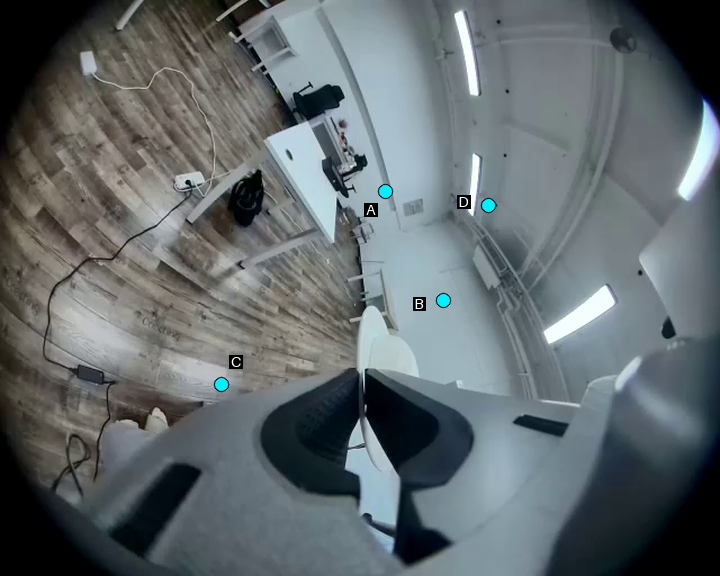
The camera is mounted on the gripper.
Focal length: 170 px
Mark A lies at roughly 403 centimetres from the camera.
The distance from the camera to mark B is 356 centimetres.
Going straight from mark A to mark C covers 469 centimetres.
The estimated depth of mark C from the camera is 73 centimetres.
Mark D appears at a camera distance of 291 centimetres.
